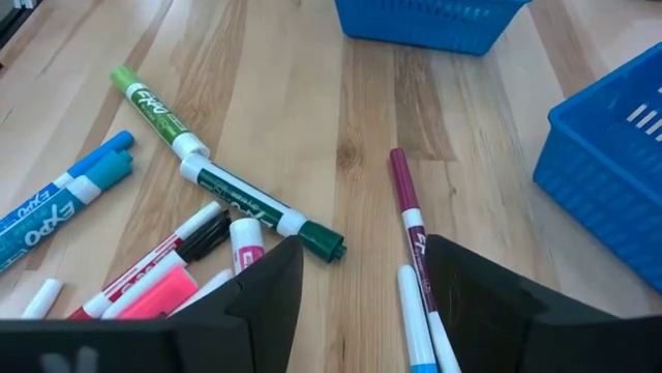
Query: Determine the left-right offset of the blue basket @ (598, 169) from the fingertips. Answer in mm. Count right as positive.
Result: 124
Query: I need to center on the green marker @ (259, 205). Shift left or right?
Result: left
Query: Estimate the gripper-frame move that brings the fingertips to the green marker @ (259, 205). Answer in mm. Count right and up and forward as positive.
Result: [-54, -24, 88]
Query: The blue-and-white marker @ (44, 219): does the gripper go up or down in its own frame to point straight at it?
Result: down
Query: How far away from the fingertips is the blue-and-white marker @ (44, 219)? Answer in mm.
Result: 206
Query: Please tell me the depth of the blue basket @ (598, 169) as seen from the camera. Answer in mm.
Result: 168
